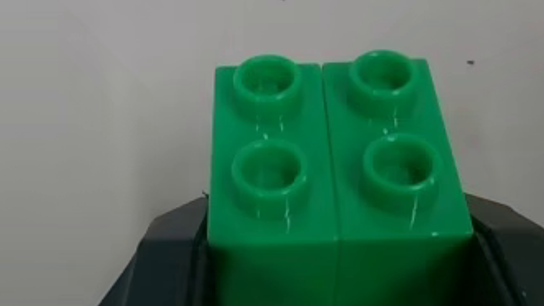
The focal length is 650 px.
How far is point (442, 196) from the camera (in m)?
0.080
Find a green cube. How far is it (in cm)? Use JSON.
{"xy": [345, 211], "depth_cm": 7.9}
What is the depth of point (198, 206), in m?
0.087
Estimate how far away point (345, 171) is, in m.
0.083
